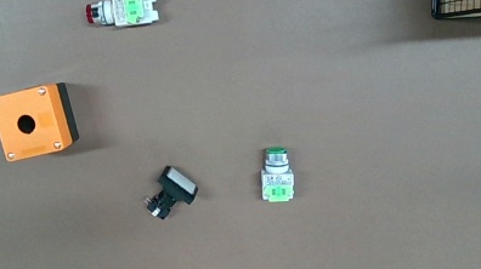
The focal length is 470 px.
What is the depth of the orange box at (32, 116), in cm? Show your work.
Physical span ≈ 7.4 cm
Edge pixels: (26, 90), (42, 153)
Span in pixels = √((42 - 26)² + (153 - 90)²) = 65 px
Depth = focal length · physical span / span in pixels = 470 · 7.4 / 65 = 53.5 cm
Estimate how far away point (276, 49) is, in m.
0.571
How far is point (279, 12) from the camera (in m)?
0.564
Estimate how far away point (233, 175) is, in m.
0.599
